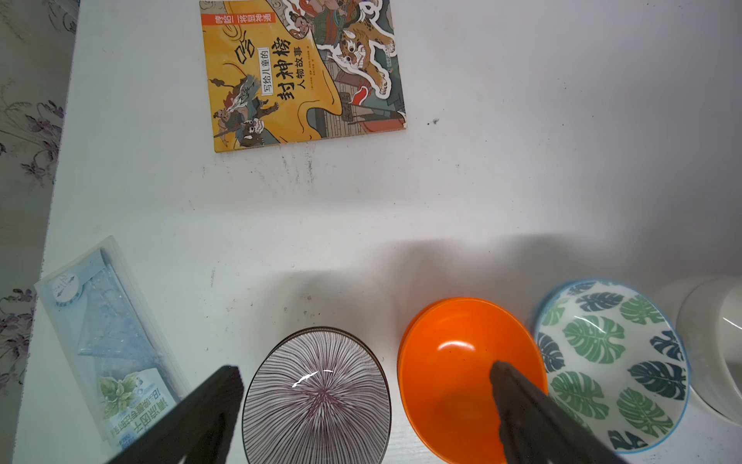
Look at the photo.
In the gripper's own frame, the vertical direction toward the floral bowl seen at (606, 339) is down.
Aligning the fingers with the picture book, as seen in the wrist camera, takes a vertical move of 110 millimetres up.
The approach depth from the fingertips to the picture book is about 305 millimetres.
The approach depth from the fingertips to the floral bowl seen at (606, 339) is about 114 millimetres.
